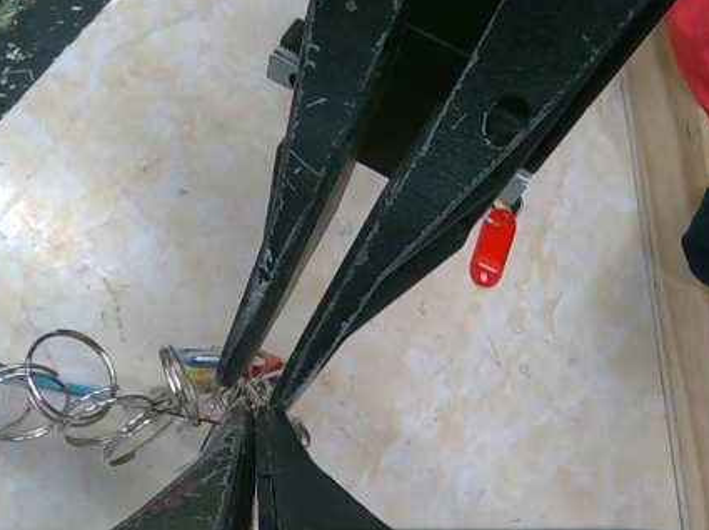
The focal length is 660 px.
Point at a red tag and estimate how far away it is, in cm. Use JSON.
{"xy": [501, 224], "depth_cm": 38.9}
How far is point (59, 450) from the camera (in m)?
0.31
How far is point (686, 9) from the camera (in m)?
0.36
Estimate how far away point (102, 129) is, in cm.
31.8
